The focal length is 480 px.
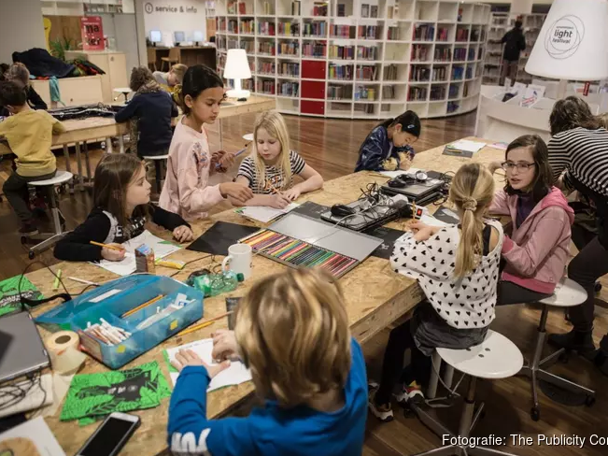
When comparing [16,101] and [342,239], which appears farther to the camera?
[16,101]

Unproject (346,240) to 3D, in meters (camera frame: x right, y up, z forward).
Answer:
(0.19, -0.06, 2.11)

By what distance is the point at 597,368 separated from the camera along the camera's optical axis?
2.66m

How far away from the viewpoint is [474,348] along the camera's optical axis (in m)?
1.91

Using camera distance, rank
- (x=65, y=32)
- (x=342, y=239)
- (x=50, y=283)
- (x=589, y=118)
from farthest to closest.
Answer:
1. (x=65, y=32)
2. (x=589, y=118)
3. (x=342, y=239)
4. (x=50, y=283)

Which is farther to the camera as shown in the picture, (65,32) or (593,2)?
(65,32)

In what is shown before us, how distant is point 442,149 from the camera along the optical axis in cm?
380

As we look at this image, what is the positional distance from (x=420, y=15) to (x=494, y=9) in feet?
16.6

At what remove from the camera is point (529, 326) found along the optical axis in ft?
9.91

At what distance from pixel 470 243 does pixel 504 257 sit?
0.42 meters

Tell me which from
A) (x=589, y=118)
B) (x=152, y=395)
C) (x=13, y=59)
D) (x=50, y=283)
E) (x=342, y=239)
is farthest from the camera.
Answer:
(x=13, y=59)

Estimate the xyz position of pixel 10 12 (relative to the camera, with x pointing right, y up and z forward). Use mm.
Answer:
(-3814, 2801, 6352)

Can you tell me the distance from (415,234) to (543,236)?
0.55 meters

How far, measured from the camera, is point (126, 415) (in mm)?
1149

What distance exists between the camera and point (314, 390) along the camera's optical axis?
37.7 inches

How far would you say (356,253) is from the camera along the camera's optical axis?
200 cm

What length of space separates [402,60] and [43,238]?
23.6 feet

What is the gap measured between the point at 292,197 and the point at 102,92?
19.7ft

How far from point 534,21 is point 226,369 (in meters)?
12.9

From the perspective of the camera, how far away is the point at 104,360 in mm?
1328

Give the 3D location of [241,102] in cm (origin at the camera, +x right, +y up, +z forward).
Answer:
(-71, 143, 551)

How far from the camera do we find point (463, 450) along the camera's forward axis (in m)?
2.03
